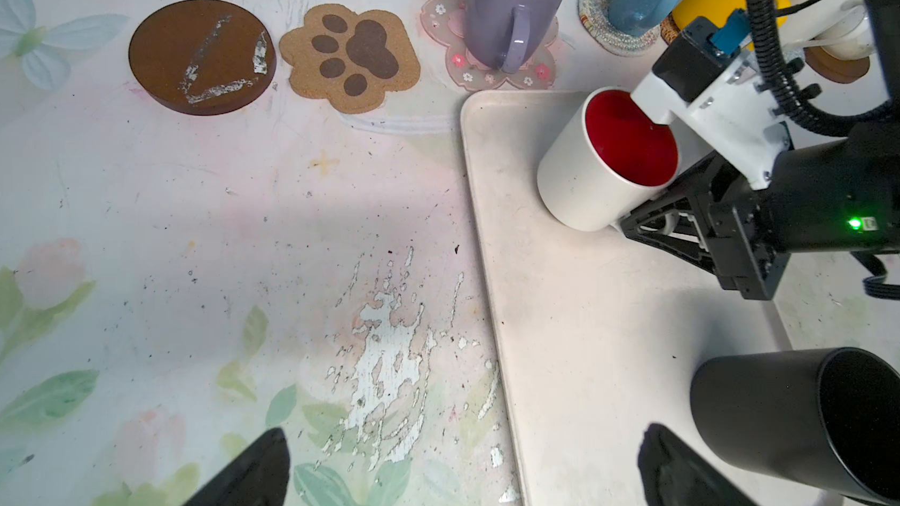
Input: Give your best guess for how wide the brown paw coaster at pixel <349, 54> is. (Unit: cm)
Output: 12.0
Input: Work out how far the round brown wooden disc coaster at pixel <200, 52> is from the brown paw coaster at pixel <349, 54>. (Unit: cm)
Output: 12.0
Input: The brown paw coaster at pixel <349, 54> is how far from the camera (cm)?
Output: 33.7
